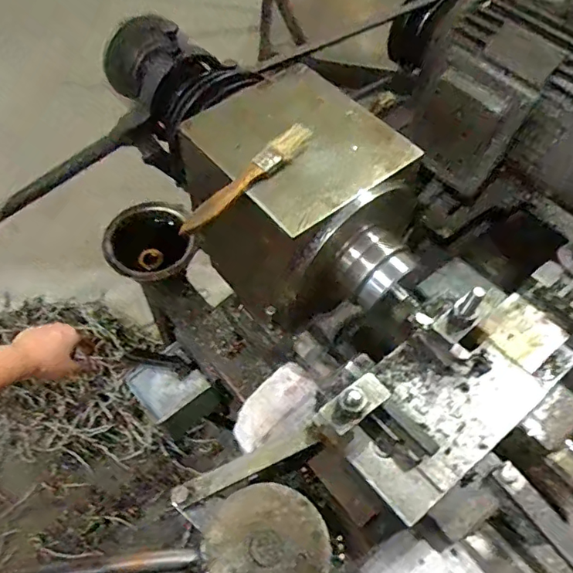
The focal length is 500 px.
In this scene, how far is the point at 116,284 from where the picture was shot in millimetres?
1664

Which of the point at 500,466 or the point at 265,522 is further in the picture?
the point at 500,466

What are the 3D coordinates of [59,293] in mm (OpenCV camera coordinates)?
(-741, 21, 1600)

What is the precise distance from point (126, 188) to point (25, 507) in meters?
0.92

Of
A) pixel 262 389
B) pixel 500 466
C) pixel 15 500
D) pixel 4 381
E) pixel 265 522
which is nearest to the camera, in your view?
pixel 265 522

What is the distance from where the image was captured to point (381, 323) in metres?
0.60

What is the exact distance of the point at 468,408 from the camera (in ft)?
1.46

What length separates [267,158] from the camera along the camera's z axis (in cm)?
44.6

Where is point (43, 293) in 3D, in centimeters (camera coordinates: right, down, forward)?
(-78.3, 2.1, 158.0)

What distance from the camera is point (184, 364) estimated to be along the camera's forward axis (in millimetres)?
721

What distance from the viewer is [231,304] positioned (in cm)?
70.5

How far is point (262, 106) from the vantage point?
19.65 inches

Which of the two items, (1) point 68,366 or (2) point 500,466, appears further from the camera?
(1) point 68,366

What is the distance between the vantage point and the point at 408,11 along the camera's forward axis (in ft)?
2.39

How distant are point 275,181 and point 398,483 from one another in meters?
0.27

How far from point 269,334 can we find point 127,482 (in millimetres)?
943

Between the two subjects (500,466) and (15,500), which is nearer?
(500,466)

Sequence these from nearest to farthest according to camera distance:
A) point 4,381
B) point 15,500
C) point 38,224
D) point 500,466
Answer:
point 500,466, point 4,381, point 15,500, point 38,224

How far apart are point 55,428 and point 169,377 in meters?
0.76

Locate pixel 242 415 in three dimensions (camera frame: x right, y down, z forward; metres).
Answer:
(-0.057, 0.168, 0.648)

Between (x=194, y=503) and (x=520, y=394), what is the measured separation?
297mm

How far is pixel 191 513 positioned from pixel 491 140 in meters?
0.51

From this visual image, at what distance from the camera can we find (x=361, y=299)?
18.41 inches
